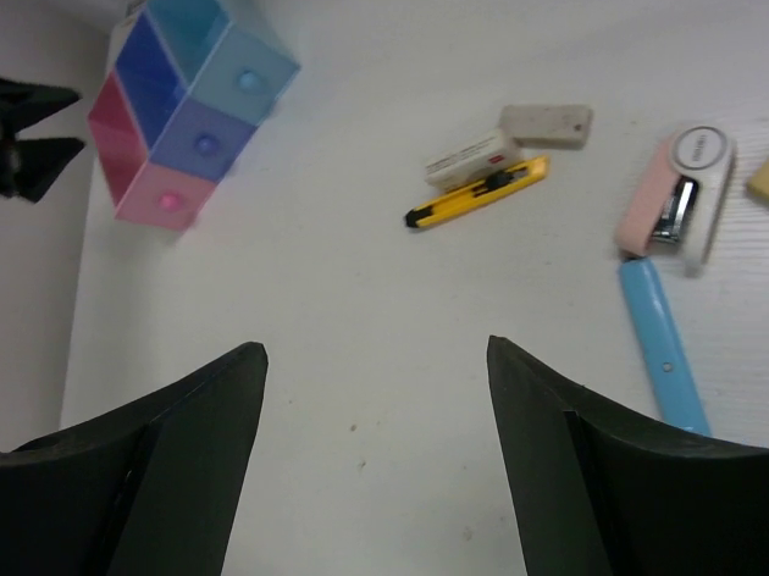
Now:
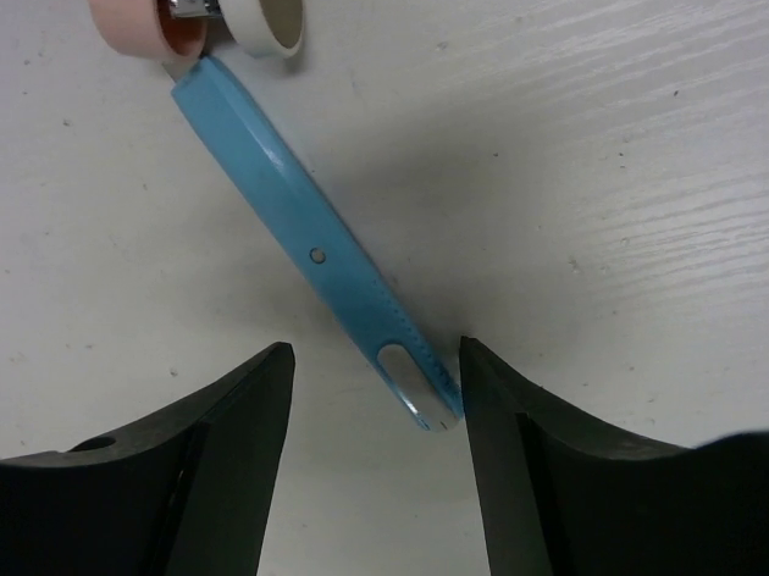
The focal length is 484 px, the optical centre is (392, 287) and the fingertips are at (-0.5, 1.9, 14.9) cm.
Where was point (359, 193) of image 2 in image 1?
[703, 346]
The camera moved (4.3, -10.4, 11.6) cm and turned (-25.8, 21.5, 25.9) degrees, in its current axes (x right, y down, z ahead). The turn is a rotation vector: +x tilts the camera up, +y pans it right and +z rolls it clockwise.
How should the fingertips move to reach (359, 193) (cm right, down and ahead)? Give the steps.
Same point in image 1: (703, 346)
Lens distortion: small
With the camera's turn undone = (703, 346) rotated by (25.8, -21.5, -25.9) degrees = (455, 35)
Shift in y = 35 - 193 = -158 px
Pixels from centre = 35 - 287 = -252 px
Depth = (focal length * move down - pixels from centre * move ahead) / shift = (484 * (-10.4) - (-252) * 11.6) / (-158) = (-5033.6 - (-2923.2)) / (-158) = -2110.4 / (-158) = 13.4 cm
Right of the camera = (x - centre x) * depth / focal length = (359 - 392) * 13.4 / 484 = -0.9 cm
Down from the camera = (y - centre y) * depth / focal length = (193 - 287) * 13.4 / 484 = -2.6 cm
Offset = (right, down, depth) - fingertips = (-0.9, -2.6, 13.4) - (-0.5, 1.9, 14.9) = (-0.4, -4.5, -1.5) cm
Between the fingers? no
